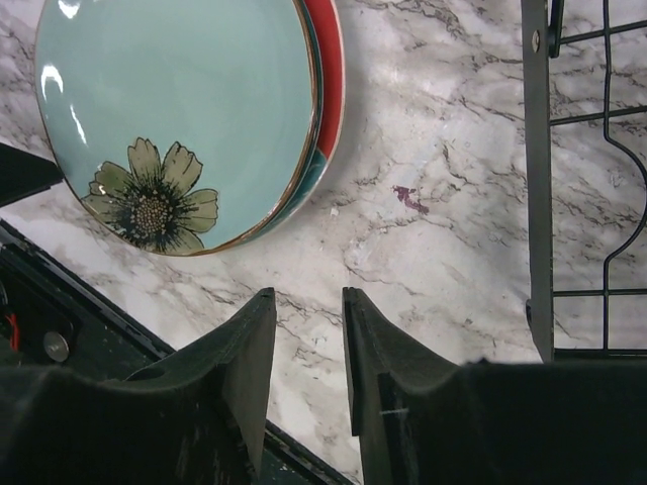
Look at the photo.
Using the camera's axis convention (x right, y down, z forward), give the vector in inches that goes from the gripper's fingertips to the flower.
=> (-4.7, -1.9, 4.8)
